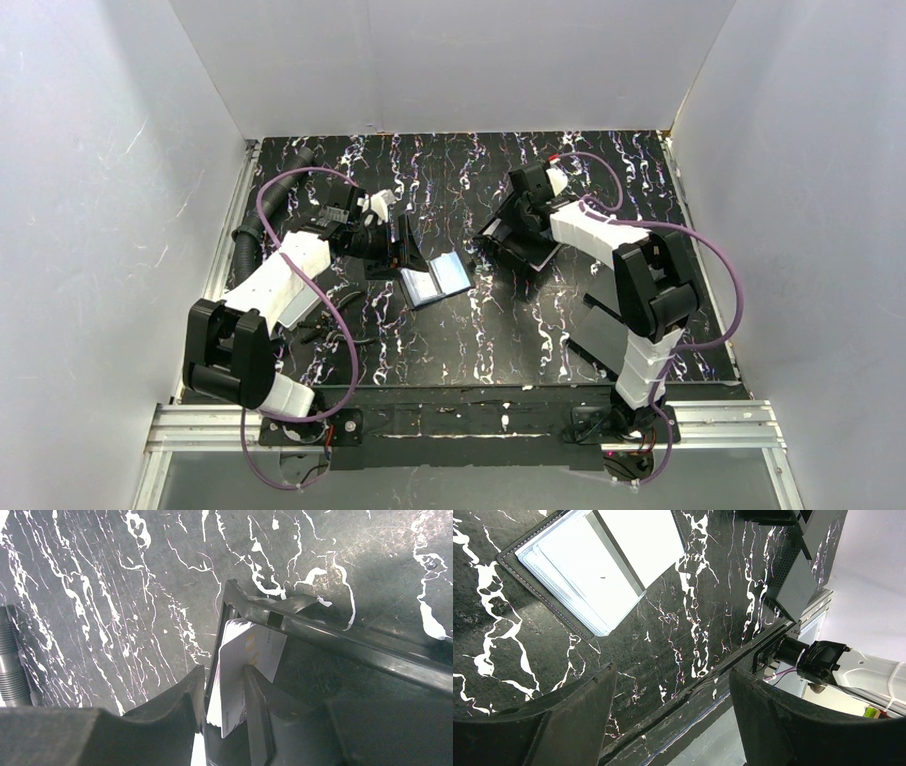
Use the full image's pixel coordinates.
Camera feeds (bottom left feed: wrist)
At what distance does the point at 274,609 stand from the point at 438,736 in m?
0.094

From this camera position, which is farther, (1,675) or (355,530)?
(1,675)

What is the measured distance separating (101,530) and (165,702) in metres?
0.270

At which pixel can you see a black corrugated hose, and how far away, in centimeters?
(11,659), 47.1 centimeters

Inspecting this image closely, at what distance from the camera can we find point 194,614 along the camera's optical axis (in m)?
0.231

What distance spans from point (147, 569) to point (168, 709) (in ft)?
0.684

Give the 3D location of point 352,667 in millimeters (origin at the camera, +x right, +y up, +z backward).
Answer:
(92, -20, -170)

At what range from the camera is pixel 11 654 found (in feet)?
1.547

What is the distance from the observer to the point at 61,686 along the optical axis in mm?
433

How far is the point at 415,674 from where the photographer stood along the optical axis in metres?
0.089

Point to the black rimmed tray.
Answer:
(331, 638)

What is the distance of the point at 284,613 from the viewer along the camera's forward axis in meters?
0.116

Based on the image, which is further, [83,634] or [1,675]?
[1,675]

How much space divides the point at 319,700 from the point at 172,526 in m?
0.204

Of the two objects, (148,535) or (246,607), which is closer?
(246,607)

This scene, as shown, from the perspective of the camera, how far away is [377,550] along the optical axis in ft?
0.477

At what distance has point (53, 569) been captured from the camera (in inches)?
13.53

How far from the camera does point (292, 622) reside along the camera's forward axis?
113 millimetres

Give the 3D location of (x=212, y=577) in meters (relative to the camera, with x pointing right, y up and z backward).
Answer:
(-0.014, 0.057, -0.211)
